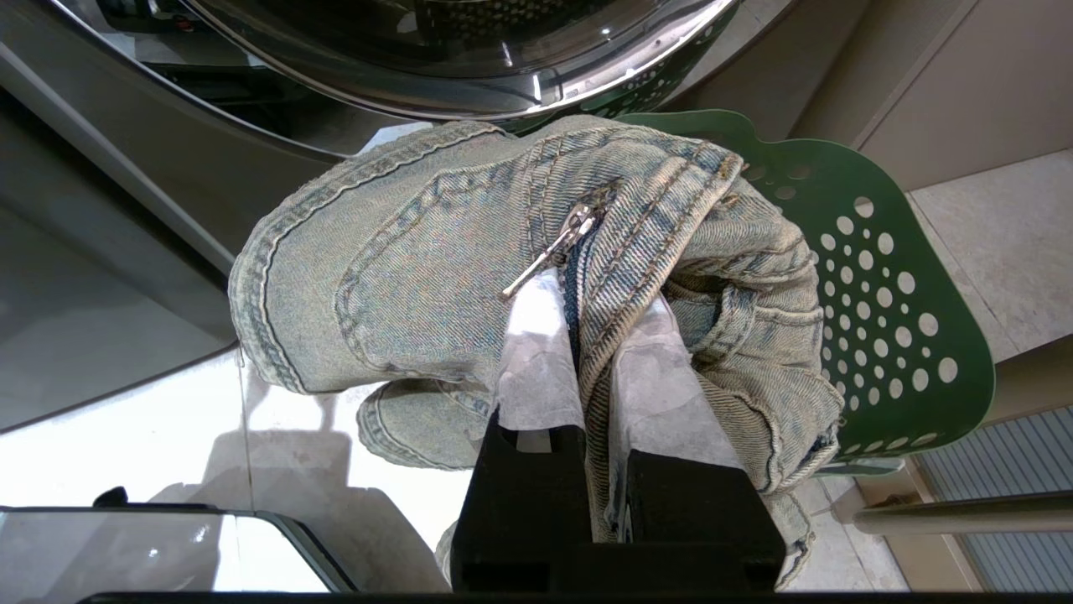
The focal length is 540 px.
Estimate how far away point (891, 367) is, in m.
0.489
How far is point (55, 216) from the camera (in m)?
0.440
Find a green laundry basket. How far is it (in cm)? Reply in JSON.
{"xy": [907, 357], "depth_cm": 47.0}
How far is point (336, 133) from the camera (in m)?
0.400
